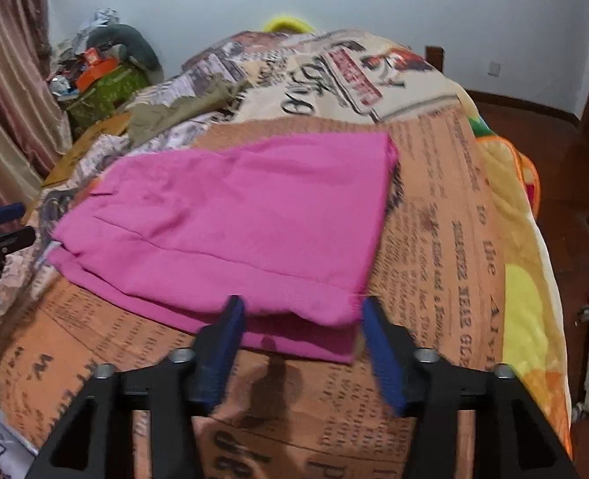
[INFO] farthest of the surface at (x=472, y=258) and the surface at (x=227, y=320): the surface at (x=472, y=258)
[INFO] further back: the surface at (x=332, y=115) or the surface at (x=455, y=383): the surface at (x=332, y=115)
[INFO] the surface at (x=399, y=376)/the surface at (x=317, y=179) closer to camera: the surface at (x=399, y=376)
[INFO] estimated 3D distance, the surface at (x=332, y=115) to the surface at (x=399, y=376): 39.2 centimetres
